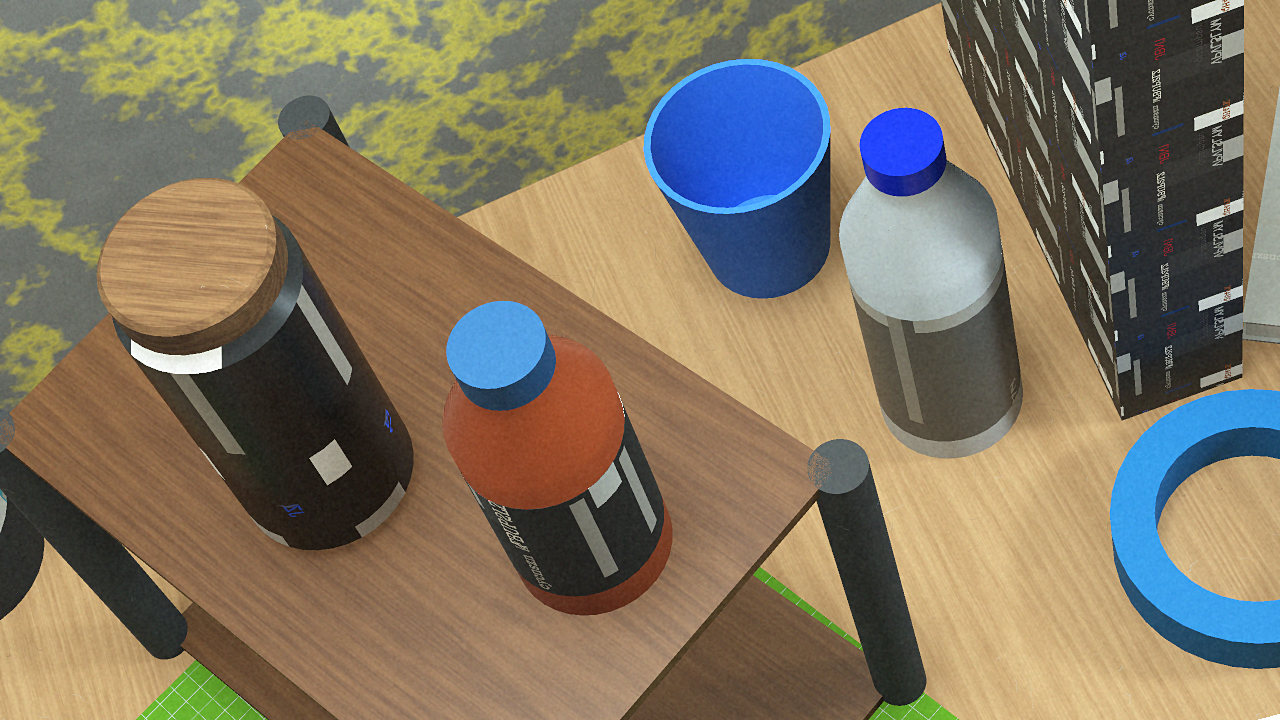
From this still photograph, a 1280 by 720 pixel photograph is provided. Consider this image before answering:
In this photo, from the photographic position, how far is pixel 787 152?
1.075 metres

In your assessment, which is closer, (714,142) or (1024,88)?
(1024,88)

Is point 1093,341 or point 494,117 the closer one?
point 1093,341

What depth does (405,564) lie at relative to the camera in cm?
83.6

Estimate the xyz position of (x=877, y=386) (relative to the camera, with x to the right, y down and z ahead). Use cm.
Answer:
(9.7, 1.1, 100.5)

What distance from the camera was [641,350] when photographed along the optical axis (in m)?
0.861

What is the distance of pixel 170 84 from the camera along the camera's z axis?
1298 mm

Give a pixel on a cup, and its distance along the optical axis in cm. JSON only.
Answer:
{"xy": [744, 161], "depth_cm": 108.5}

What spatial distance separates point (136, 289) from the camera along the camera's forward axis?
734 mm

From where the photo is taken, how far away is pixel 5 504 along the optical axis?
1056mm

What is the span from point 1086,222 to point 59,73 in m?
0.583

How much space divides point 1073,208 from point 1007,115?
91mm

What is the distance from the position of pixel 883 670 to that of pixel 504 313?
28.8 cm

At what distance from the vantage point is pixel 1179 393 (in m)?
1.007

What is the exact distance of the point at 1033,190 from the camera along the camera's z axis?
1.026 metres

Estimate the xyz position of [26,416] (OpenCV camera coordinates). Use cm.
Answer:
(-22.5, 2.1, 90.1)

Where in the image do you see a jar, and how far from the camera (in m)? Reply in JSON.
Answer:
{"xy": [255, 362], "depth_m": 0.742}

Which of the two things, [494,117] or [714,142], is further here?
[494,117]

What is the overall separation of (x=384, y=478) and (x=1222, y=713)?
0.343m
